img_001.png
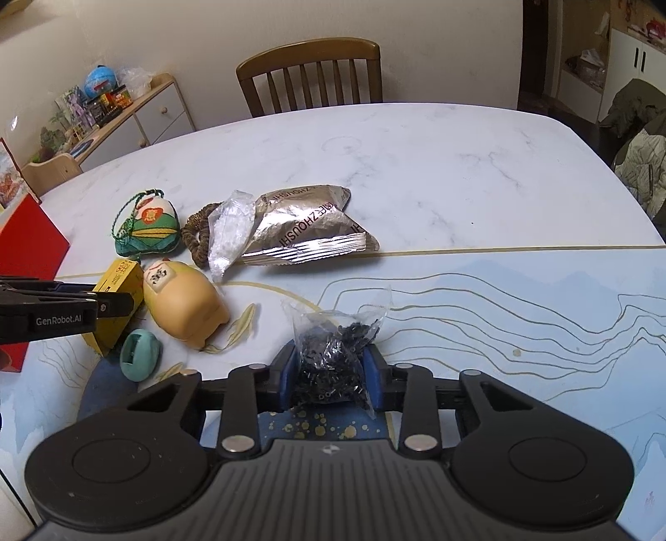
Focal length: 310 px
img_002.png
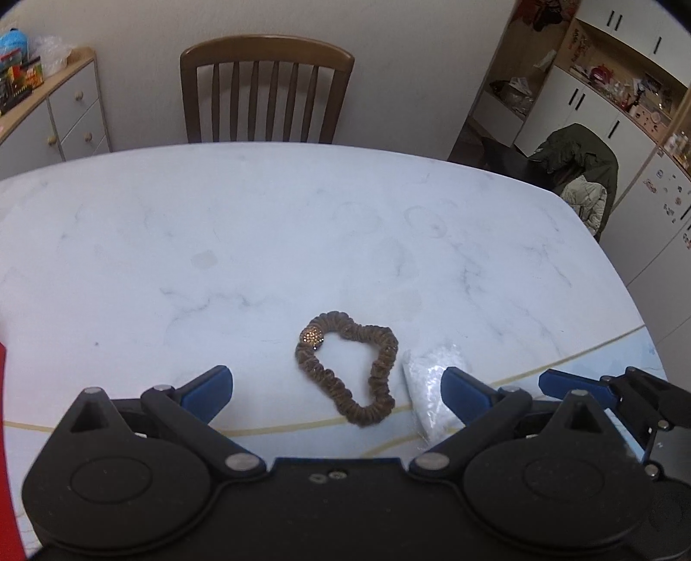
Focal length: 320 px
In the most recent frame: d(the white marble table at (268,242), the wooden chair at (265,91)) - 73.9 centimetres.
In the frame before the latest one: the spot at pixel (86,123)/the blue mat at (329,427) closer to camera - The blue mat at (329,427).
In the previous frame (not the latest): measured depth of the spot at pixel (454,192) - 25.7 centimetres.
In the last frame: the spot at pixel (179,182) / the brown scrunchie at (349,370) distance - 23.7 centimetres.
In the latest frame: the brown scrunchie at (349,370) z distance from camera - 20.4 centimetres.
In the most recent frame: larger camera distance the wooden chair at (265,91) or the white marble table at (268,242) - The wooden chair.
